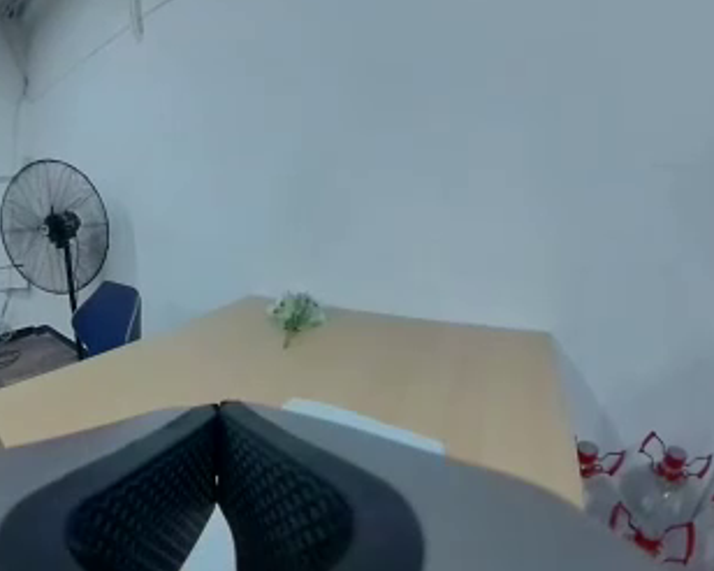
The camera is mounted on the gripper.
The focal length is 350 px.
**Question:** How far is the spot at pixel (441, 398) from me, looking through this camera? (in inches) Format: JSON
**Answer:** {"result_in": 28.3}

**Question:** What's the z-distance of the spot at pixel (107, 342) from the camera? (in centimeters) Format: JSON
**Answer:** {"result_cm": 110.0}

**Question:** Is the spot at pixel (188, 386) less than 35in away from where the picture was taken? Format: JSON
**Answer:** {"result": true}

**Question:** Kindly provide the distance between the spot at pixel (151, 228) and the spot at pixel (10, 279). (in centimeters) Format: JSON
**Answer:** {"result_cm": 200.0}

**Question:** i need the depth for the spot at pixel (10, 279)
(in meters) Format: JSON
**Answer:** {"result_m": 2.032}

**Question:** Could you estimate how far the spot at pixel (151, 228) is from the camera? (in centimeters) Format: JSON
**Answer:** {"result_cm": 149.9}

